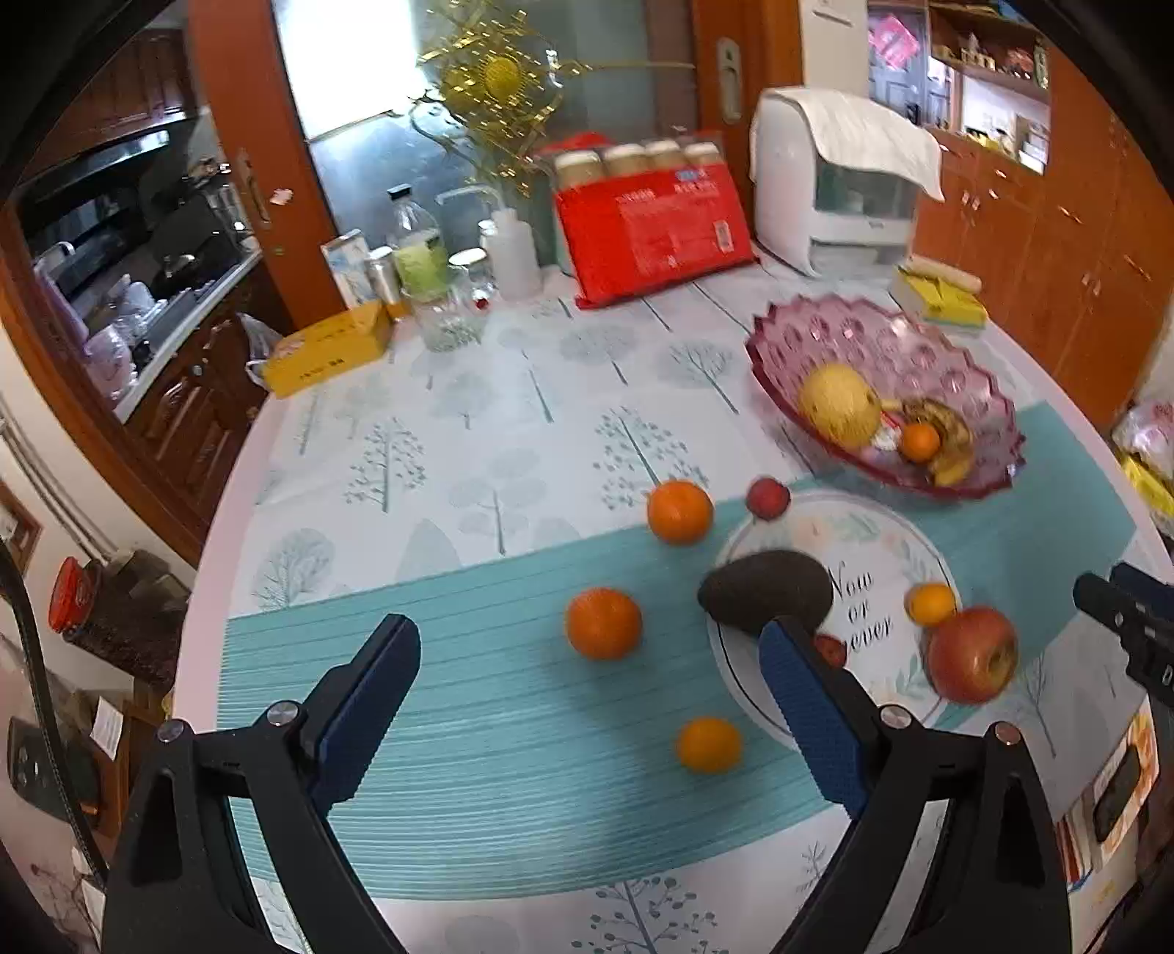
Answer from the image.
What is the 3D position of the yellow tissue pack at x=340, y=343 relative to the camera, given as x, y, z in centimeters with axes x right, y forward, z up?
(-31.7, 50.2, 20.2)
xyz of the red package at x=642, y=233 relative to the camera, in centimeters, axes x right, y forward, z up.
(7.1, 48.0, 32.2)
